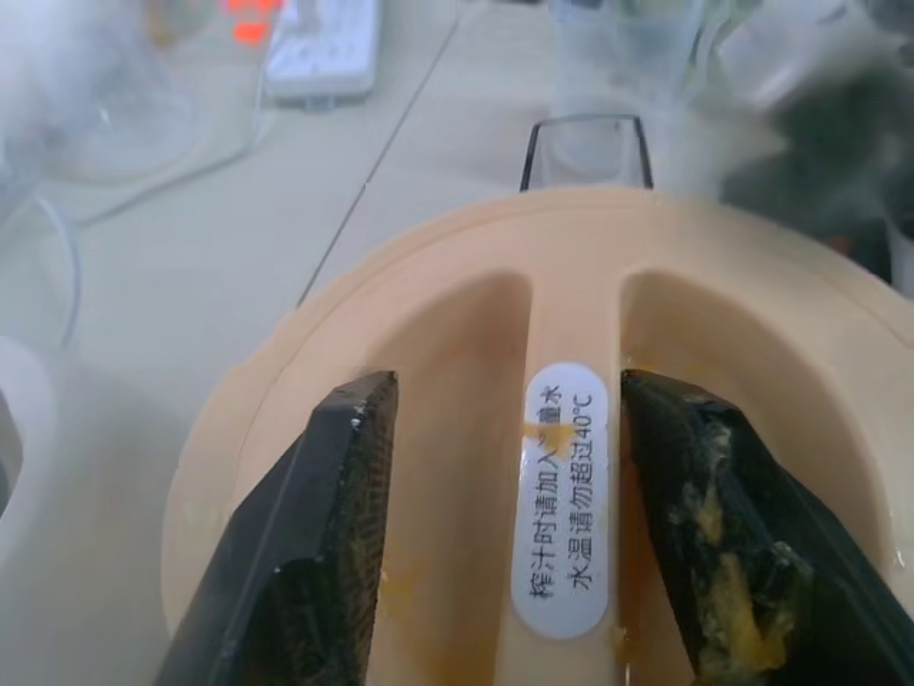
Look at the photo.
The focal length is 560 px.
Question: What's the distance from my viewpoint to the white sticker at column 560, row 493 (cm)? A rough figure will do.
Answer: around 8 centimetres

